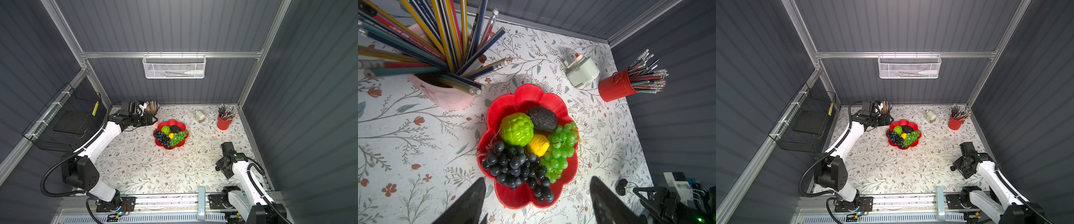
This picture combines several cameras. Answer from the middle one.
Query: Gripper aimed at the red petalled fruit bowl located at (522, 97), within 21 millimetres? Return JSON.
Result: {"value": false}
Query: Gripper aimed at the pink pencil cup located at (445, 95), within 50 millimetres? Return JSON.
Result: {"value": false}
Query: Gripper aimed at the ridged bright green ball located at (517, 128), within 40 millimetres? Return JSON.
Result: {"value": false}
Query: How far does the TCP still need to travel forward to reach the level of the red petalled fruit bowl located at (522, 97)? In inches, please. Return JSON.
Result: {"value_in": 9.2}
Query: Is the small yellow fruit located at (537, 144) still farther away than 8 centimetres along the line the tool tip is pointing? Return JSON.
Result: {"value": true}
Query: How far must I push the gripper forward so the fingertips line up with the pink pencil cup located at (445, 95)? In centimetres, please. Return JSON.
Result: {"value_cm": 11.4}
